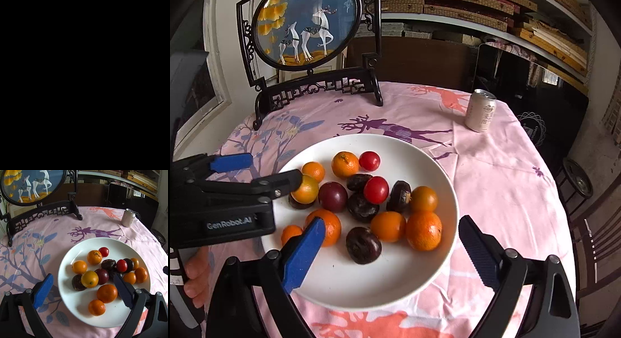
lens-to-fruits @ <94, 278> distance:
15.8 cm
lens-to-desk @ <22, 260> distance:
23.1 cm
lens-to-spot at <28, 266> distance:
22.0 cm
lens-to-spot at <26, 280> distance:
19.1 cm
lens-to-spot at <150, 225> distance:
106.2 cm
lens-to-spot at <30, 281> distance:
19.1 cm
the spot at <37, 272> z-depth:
21.1 cm
